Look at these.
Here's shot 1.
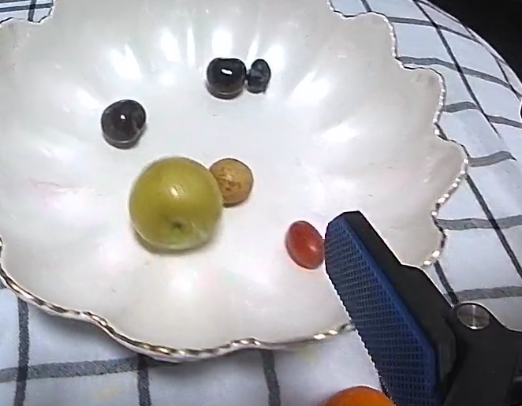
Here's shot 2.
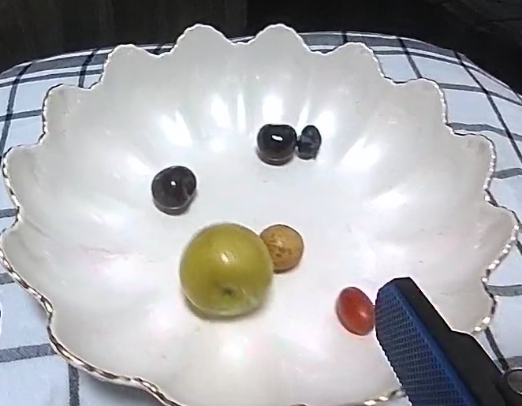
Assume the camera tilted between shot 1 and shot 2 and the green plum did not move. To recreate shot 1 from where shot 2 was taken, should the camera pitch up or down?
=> down
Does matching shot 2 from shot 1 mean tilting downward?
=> no
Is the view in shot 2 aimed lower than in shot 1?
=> no
